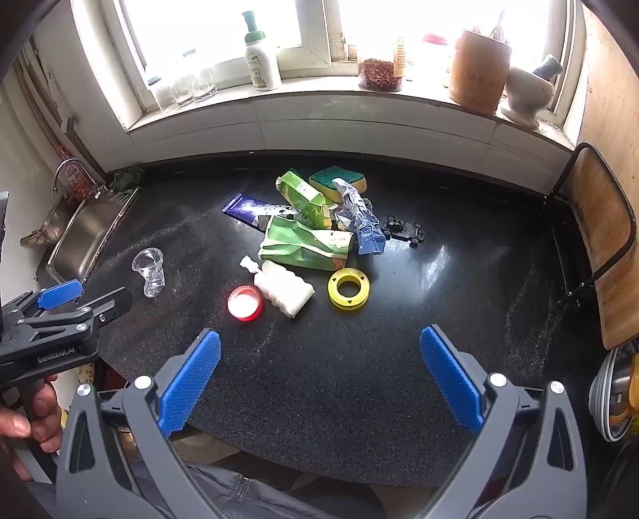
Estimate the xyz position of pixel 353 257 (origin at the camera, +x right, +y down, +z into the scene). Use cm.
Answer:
(4.9, -0.7, 37.3)

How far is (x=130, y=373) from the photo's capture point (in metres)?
0.300

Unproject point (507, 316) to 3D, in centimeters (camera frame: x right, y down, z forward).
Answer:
(28.5, 8.5, 29.0)

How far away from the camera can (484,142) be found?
32.7cm

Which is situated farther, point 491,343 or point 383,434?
point 491,343

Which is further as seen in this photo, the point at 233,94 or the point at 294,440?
the point at 233,94

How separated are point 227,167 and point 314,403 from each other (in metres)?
0.526

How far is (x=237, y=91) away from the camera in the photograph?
40.2 cm

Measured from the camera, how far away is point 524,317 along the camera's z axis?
0.282 m

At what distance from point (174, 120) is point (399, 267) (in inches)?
22.93

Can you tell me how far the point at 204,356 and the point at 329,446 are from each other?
0.244 metres

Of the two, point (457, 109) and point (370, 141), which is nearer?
point (457, 109)

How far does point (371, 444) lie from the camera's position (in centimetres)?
23.5

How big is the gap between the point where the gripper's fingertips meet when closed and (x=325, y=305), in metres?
0.211

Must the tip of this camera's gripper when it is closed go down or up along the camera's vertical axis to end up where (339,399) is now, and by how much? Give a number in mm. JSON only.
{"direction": "down", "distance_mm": 136}

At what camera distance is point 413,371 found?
27.7 cm

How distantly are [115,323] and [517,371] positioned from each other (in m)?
0.715

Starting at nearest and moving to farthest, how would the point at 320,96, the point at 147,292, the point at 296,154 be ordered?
the point at 320,96 → the point at 147,292 → the point at 296,154

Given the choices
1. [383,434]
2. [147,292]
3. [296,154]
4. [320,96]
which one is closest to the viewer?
[383,434]

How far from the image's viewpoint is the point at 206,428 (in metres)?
0.257

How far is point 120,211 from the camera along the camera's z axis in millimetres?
518

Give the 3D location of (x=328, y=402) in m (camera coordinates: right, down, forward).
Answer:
(0.008, 0.176, 0.271)

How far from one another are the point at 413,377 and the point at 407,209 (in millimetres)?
278

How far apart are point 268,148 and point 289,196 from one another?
163 millimetres

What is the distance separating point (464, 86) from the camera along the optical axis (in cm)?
26.0

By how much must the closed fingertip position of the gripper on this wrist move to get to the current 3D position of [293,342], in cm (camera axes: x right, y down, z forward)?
(-3.9, 7.3, 18.6)

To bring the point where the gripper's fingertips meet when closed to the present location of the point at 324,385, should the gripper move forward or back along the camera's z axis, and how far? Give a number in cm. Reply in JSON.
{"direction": "forward", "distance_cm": 15.3}
